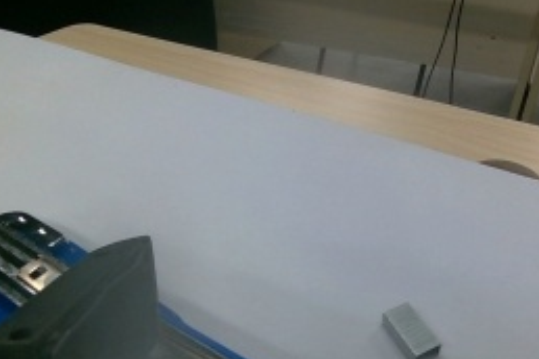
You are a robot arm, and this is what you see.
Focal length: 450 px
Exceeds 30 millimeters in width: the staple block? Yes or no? No.
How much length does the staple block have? 24 millimeters.
